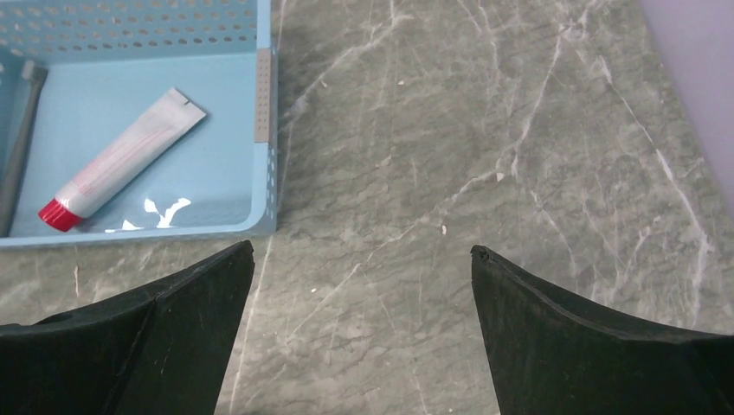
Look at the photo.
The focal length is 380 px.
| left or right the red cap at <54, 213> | Left |
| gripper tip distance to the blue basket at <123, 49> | 37.4 cm |
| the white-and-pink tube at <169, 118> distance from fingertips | 30.0 cm |
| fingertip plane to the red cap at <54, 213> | 11.7 cm |
